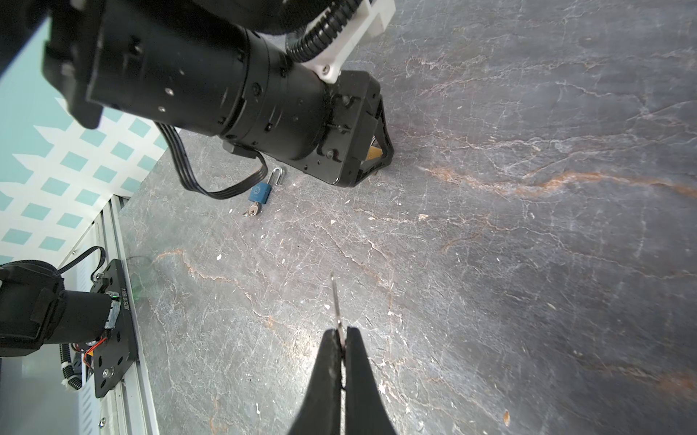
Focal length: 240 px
- Pick the nearer of pixel (284, 397) and pixel (56, 194).
= pixel (284, 397)
- Camera distance of pixel (606, 147) in millimeters? Just the number.
= 166
- Is the gap between the camera and pixel (52, 355) smaller than 300 mm?
= no
- Estimate the true distance between pixel (223, 209) and pixel (486, 261). In millimeters, please. Just the number.
= 322
- How far is pixel (223, 209) from where the picture was taken in millimeters? Just the number.
= 345
- Checking: how far is pixel (52, 355) from pixel (606, 147) in millimeters? Just the number.
= 763
- camera to pixel (460, 233) distance pls
In millimeters, please. Just the number.
= 190
- please estimate depth for pixel (486, 261)
In millimeters, please. Just the number.
= 176
